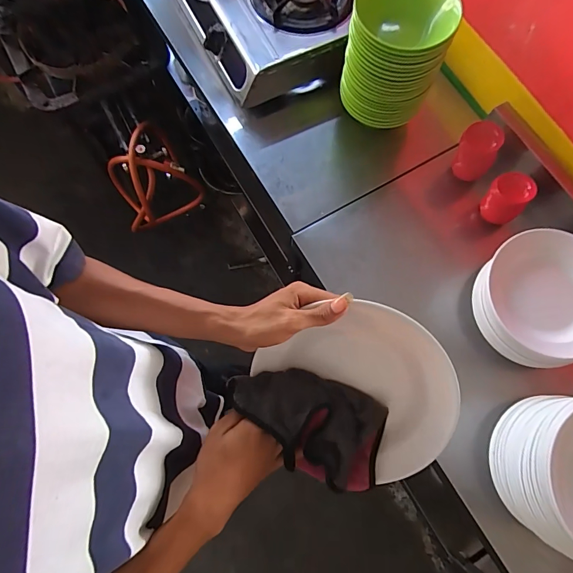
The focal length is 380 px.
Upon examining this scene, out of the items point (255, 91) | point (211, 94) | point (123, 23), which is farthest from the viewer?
point (123, 23)

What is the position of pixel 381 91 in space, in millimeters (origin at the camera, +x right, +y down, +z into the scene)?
(180, -364, 735)

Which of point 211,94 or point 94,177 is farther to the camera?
point 94,177

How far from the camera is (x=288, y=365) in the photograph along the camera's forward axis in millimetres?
440

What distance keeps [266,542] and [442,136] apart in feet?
5.131

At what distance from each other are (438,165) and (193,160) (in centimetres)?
121.9

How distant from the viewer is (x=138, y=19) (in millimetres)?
1207

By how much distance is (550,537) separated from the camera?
54.1 centimetres

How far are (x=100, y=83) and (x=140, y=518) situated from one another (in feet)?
3.531

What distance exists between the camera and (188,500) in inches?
14.53

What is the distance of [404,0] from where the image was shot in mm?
695

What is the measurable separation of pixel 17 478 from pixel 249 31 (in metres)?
0.913

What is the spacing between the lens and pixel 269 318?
0.379 meters

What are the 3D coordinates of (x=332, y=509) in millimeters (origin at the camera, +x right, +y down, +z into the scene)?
(184, 892, 1475)

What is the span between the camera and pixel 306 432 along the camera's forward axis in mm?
412

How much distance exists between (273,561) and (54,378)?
155.7 centimetres

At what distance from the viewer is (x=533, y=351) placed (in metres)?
0.644

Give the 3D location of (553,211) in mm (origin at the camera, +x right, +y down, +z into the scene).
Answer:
(589, -165, 845)

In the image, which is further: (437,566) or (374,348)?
(437,566)

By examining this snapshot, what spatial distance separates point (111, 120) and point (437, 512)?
169.3 cm

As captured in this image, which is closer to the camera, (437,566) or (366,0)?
(366,0)

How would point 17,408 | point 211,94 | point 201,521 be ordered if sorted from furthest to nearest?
point 211,94
point 201,521
point 17,408

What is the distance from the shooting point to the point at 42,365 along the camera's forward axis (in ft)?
0.834
